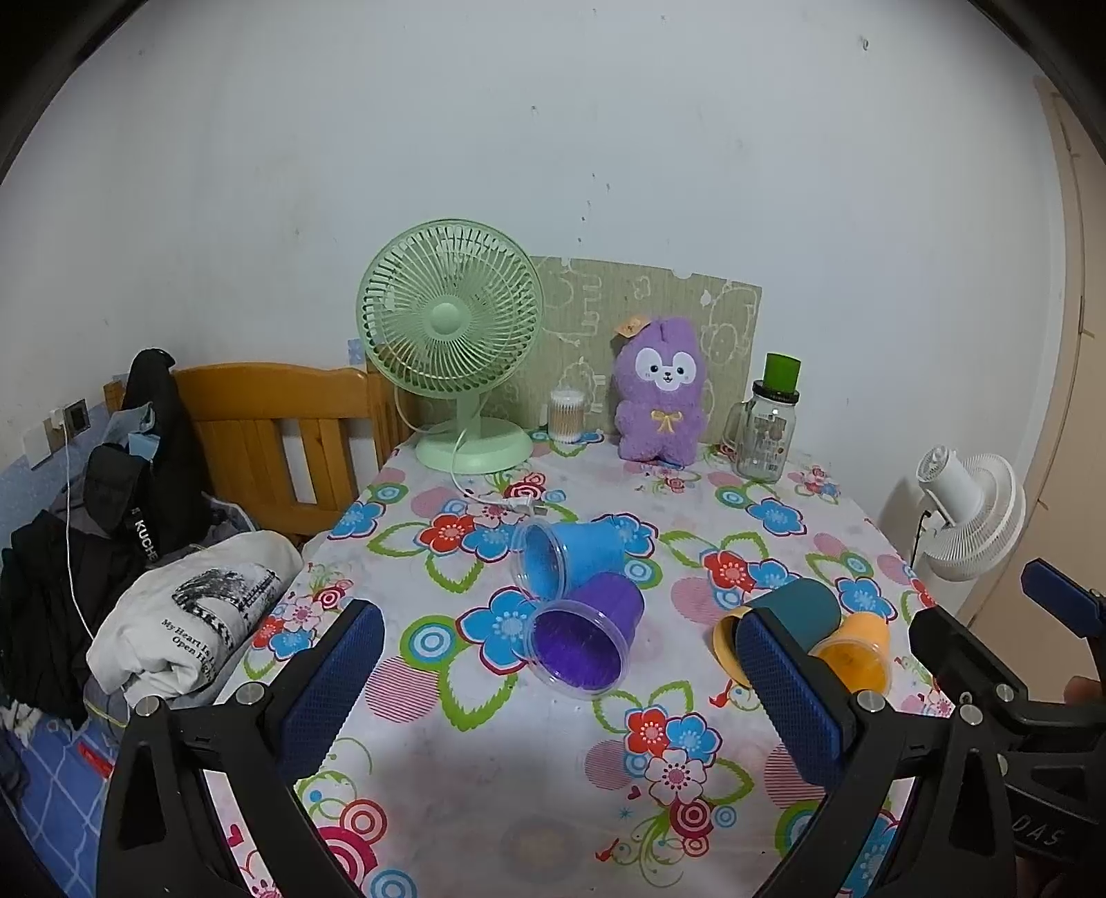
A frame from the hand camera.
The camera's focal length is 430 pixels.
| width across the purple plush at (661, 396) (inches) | 5 |
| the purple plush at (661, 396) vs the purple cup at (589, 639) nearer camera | purple cup |
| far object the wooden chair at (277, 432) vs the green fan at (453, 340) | wooden chair |
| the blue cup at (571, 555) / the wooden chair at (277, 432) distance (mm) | 696 |
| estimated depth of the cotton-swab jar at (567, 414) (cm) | 66 |
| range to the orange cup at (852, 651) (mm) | 235 |
